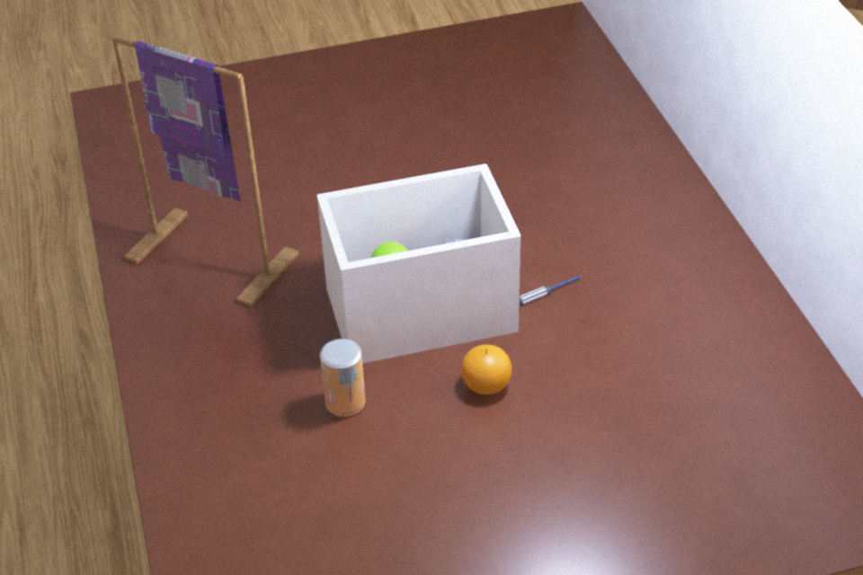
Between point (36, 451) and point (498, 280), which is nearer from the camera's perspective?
point (498, 280)

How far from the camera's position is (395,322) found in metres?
2.343

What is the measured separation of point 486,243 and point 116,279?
729mm

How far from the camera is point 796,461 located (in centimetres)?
220.2

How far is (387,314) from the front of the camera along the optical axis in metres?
2.325

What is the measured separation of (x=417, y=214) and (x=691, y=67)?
0.656 metres

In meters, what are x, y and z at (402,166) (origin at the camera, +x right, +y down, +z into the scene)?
(-0.058, -0.242, 2.789)

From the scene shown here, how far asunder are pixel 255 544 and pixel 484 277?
580mm

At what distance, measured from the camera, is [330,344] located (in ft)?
7.379

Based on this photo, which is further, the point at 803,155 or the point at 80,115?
the point at 80,115

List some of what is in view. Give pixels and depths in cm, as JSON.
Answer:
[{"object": "can", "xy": [342, 377], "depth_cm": 222.9}]

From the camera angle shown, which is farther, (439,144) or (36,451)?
(36,451)

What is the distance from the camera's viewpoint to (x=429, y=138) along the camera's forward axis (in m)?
2.855

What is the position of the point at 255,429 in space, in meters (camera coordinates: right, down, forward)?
(-0.287, 0.232, 2.283)

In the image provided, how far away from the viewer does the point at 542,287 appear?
2496 millimetres

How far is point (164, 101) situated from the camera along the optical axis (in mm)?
2373

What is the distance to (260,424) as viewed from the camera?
7.512 feet

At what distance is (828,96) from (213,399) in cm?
111.2
